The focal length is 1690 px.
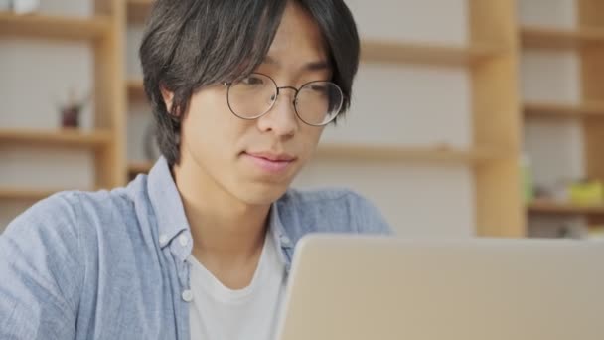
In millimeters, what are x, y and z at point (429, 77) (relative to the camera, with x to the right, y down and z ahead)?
(574, -417, 7579)

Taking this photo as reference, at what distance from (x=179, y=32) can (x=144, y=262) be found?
1.14 feet

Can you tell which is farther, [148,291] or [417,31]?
[417,31]

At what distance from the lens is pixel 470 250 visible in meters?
1.65

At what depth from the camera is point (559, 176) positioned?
796cm

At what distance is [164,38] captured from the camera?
252 cm

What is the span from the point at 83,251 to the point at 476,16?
216 inches

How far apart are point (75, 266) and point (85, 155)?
4494mm

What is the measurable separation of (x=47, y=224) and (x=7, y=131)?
3.99 meters

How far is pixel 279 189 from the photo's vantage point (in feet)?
7.96

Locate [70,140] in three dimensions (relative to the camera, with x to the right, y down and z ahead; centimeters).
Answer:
(-88, -11, 640)

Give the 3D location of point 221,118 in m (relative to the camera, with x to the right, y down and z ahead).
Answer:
(-0.12, -0.07, 2.40)

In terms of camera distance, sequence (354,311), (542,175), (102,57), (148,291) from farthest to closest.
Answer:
(542,175)
(102,57)
(148,291)
(354,311)

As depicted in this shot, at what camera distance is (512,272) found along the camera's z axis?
1688mm

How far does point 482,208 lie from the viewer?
7573 mm

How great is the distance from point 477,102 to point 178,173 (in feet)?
16.7

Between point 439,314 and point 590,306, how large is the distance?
0.65 feet

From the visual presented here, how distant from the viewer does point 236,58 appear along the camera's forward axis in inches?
92.6

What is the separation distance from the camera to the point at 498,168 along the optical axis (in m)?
7.41

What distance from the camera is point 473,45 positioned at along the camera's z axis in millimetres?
7253

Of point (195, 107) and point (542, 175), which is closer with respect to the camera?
point (195, 107)

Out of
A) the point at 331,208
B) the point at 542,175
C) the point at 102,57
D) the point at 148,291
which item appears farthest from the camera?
the point at 542,175

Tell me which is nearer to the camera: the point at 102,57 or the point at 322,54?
the point at 322,54
